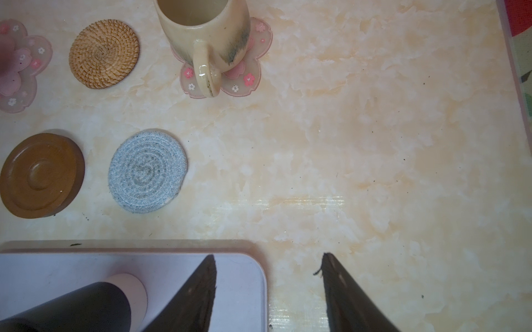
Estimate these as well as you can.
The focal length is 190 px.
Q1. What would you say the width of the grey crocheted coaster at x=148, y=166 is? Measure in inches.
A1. Approximately 4.2in.

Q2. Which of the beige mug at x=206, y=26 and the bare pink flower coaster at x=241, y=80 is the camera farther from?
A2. Farther: the bare pink flower coaster

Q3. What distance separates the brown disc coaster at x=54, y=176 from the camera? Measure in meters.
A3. Maybe 0.256m.

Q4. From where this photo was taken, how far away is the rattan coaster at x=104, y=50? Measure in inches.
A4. About 11.2in from the camera.

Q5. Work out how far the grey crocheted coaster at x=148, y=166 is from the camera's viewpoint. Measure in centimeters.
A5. Roughly 25.3cm.

